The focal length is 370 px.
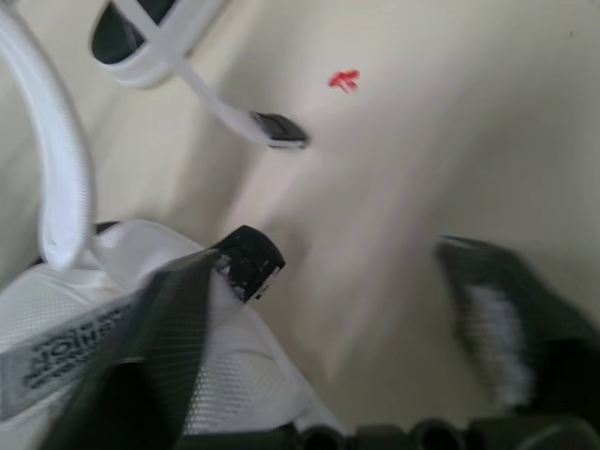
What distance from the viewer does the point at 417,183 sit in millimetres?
110

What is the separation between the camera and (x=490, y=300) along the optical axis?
0.240 ft

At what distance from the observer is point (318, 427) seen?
64 millimetres

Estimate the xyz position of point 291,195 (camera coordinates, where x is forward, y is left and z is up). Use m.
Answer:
(0.135, 0.003, 0.013)

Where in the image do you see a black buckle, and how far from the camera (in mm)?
(248,263), 111 mm

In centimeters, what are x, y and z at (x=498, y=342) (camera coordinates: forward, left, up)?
(7.2, -3.9, -2.2)

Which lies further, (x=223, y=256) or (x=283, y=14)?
(x=283, y=14)

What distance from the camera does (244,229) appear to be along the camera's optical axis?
0.387ft

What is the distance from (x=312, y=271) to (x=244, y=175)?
0.054 meters

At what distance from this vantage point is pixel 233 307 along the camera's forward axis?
0.344 feet

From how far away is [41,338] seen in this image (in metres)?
0.084

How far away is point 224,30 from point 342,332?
0.563 feet

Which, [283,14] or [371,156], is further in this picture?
[283,14]

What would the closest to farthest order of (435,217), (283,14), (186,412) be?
(186,412), (435,217), (283,14)

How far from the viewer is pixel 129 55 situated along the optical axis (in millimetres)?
199

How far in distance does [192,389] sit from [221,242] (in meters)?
0.052

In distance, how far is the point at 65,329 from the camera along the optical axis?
8.8 cm

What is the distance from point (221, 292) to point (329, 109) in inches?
3.12
